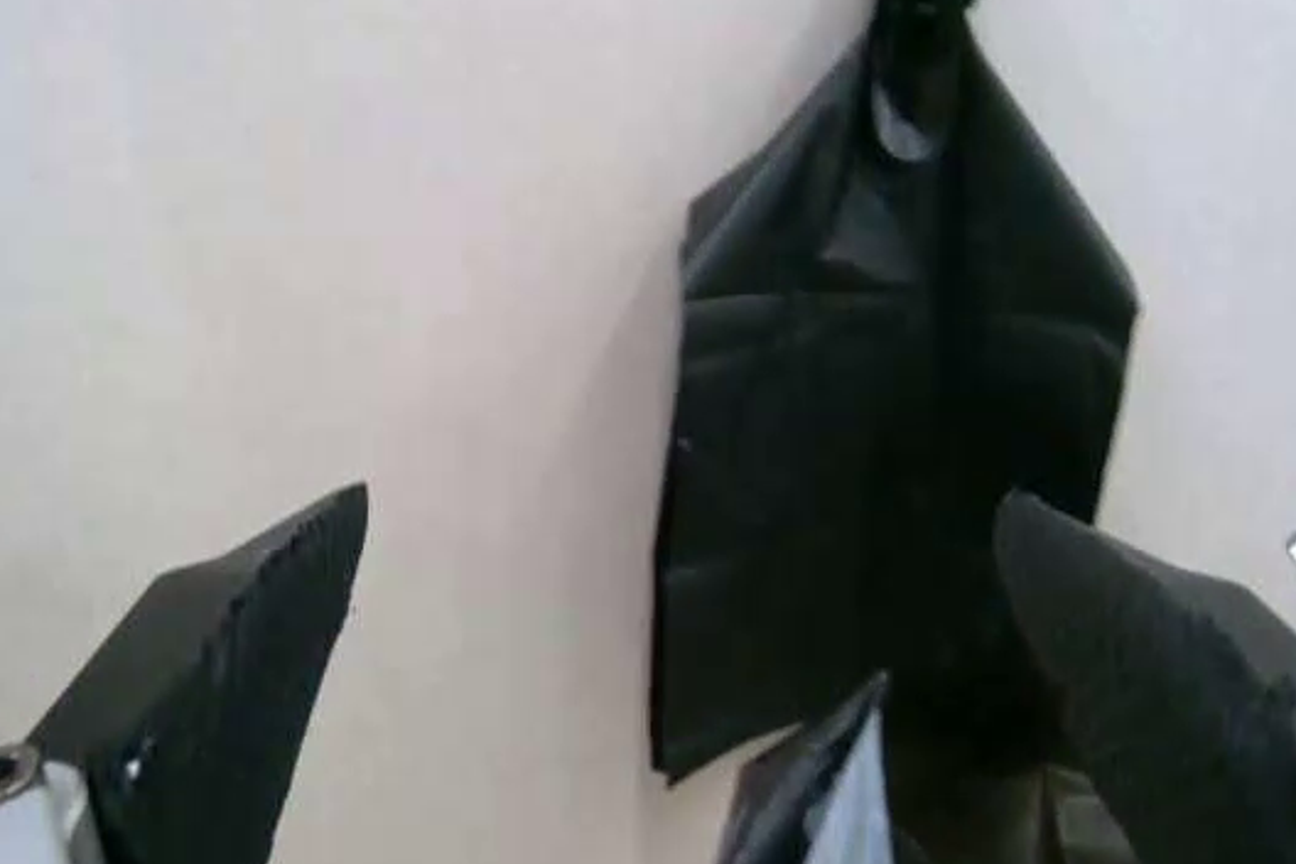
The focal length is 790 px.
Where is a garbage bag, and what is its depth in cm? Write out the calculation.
Location: (909, 308)
Opposite edges: (682, 336), (1122, 376)
Size in pixels = √((1122 - 682)² + (376 - 336)²) = 442 px
Actual size ≈ 27.4 cm
Distance = focal length · actual size / size in pixels = 790 · 27.4 / 442 = 49.0 cm
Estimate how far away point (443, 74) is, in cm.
46.1
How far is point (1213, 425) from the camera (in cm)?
56.9
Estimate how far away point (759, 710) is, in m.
0.545
